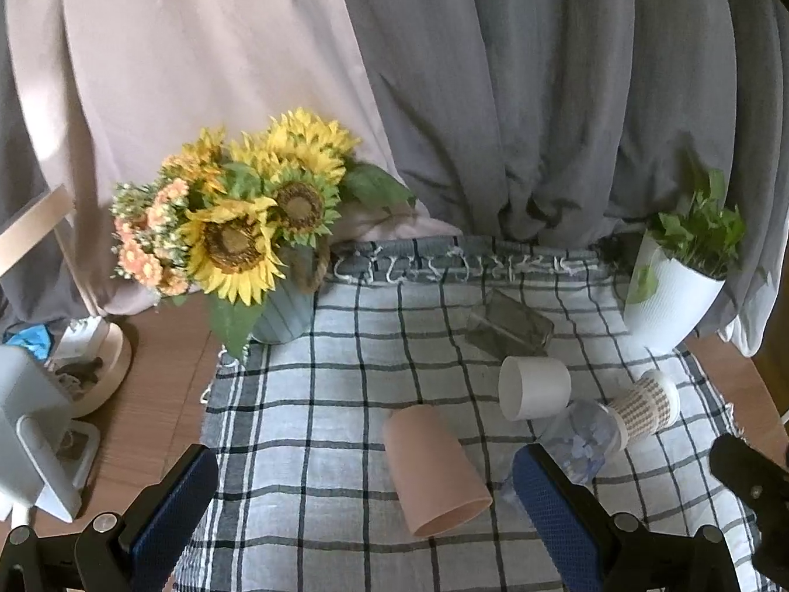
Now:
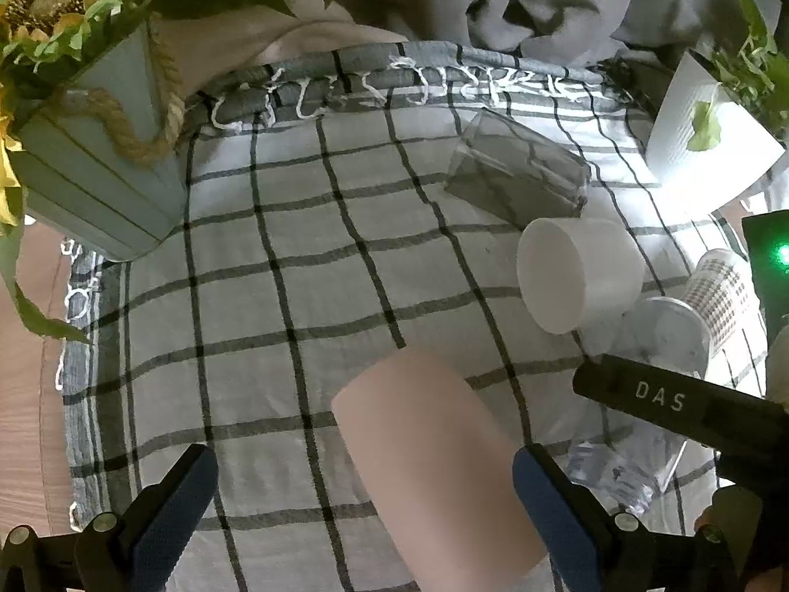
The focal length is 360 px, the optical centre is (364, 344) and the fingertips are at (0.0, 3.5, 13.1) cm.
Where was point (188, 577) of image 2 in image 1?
[265, 520]
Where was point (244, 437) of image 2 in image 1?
[328, 448]
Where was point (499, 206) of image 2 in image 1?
[496, 350]
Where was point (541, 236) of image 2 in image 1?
[507, 365]
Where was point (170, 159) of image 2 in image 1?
[312, 291]
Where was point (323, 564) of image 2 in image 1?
[355, 523]
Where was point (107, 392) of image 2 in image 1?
[244, 411]
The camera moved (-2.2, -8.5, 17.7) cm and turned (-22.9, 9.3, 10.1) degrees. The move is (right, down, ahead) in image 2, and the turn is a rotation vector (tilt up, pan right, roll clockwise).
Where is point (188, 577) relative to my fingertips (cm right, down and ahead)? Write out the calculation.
In image 1: (265, 520)
Lens distortion: too large to triangulate
Depth ≈ 17.0 cm
Right of the camera ≈ -11.0 cm
Down from the camera ≈ 14.6 cm
Offset = (right, down, depth) - fingertips = (-11.0, 14.6, 17.0) - (0.0, 3.5, 13.1) = (-11.0, 11.1, 3.9) cm
If I closed now, would that point be between the fingertips? no
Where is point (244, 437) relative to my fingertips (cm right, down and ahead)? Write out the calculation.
In image 1: (328, 448)
Lens distortion: small
With the camera's turn undone = (328, 448) rotated by (22.9, -9.3, -10.1) degrees = (276, 312)
Parallax in y = 312 - 437 = -125 px
Pixels from centre = 312 - 344 = -32 px
Depth = (focal length × move down - pixels from centre × move ahead) / parallax = (360 × (-8.5) - (-32) × 17.7) / (-125) = (-3060 - (-566.4)) / (-125) = -2493.6 / (-125) = 19.9 cm
Right of the camera ≈ -7.1 cm
Down from the camera ≈ 5.5 cm
Offset = (right, down, depth) - fingertips = (-7.1, 5.5, 19.9) - (0.0, 3.5, 13.1) = (-7.1, 2.0, 6.8) cm
If I closed now, would that point be between the fingertips? no
